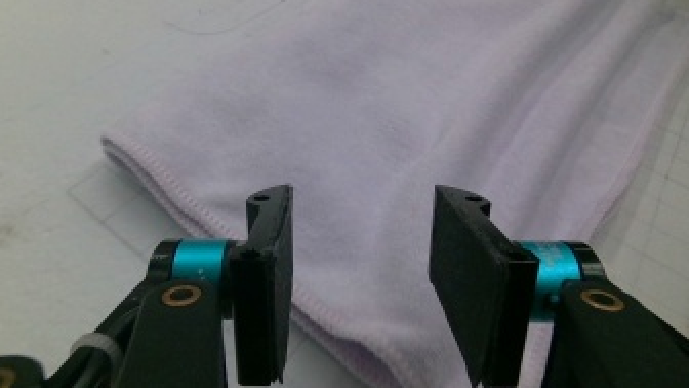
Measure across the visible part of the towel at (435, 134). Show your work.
Actual size ≈ 20.3 cm
Edge pixels: (239, 43), (605, 214)
Size in the image = √((605 − 239)² + (214 − 43)²) = 404 px
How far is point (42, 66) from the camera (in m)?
0.24
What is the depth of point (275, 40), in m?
0.25
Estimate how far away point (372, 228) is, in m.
0.18
